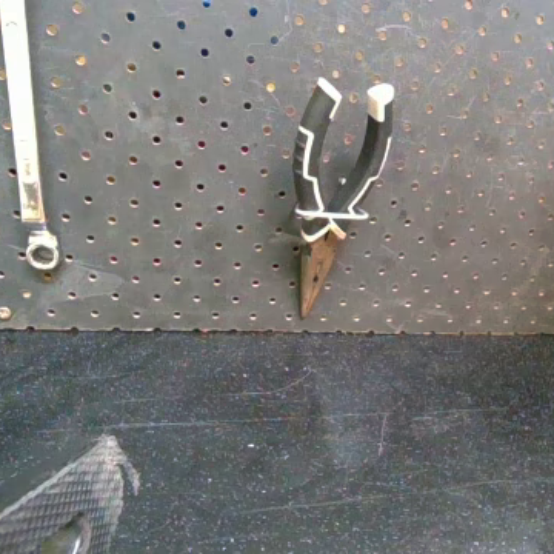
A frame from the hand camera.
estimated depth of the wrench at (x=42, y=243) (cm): 29.9
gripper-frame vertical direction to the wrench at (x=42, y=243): down
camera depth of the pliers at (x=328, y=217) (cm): 30.5
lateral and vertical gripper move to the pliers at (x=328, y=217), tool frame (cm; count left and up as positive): [2.8, -2.9]
